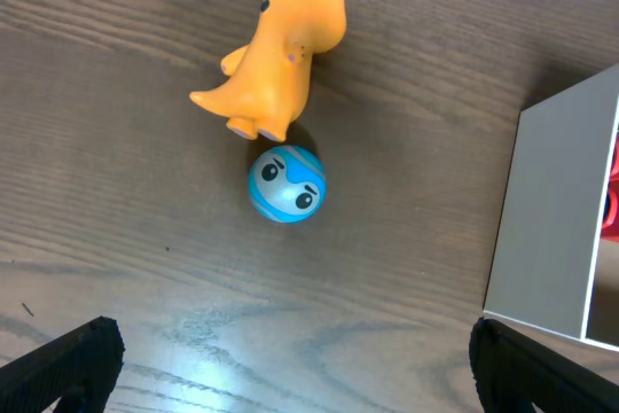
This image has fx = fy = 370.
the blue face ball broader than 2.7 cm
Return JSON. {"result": true}
